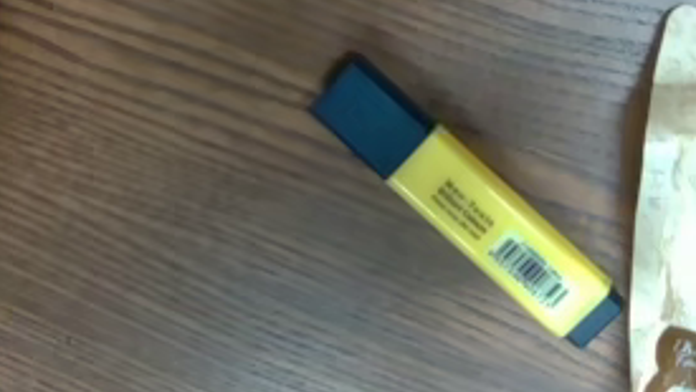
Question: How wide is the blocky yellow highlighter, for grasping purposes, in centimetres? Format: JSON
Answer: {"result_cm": 2.4}

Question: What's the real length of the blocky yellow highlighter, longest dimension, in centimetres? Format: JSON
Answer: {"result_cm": 11.4}

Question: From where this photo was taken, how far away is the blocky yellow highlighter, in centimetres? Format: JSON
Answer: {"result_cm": 25.1}

